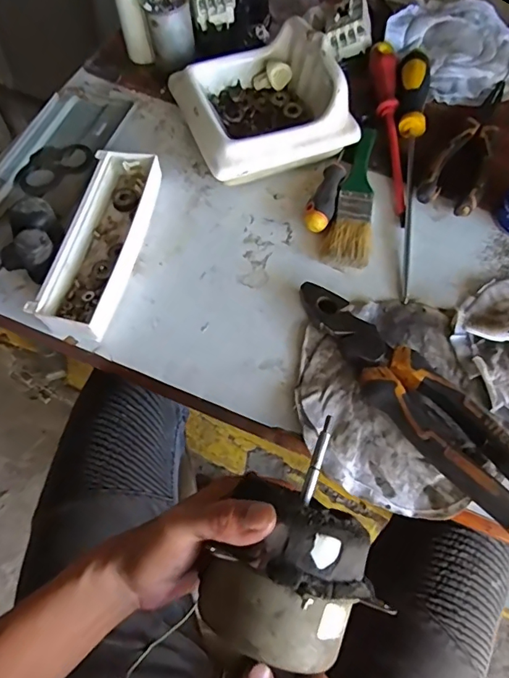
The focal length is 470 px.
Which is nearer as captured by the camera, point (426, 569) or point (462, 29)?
point (426, 569)

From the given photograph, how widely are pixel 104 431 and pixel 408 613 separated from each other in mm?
349

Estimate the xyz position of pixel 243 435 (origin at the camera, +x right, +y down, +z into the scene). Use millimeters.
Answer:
(-26, 227, 1105)

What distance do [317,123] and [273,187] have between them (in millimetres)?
71

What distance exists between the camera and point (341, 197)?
0.442 m

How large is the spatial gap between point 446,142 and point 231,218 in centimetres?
22.5

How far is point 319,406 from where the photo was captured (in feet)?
1.171

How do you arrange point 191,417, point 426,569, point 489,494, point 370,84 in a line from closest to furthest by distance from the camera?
point 489,494
point 426,569
point 370,84
point 191,417

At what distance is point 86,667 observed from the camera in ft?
1.371

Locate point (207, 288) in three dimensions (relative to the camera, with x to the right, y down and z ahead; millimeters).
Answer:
(-42, -45, 417)

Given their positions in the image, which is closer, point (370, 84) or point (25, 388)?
point (370, 84)

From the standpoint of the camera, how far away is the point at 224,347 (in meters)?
0.389

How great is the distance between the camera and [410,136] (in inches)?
18.74

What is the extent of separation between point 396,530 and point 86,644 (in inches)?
12.42

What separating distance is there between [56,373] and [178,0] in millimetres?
920

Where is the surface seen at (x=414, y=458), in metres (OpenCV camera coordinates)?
(0.116, 0.087, 0.339)

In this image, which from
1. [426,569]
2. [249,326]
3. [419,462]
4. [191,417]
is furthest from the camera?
[191,417]

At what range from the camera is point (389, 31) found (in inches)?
20.97

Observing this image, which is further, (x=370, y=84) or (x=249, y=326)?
(x=370, y=84)

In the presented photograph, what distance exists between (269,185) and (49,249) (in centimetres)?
21.7

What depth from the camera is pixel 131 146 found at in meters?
0.490

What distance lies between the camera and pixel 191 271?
0.424 meters

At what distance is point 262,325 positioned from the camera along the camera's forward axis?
39.7 cm
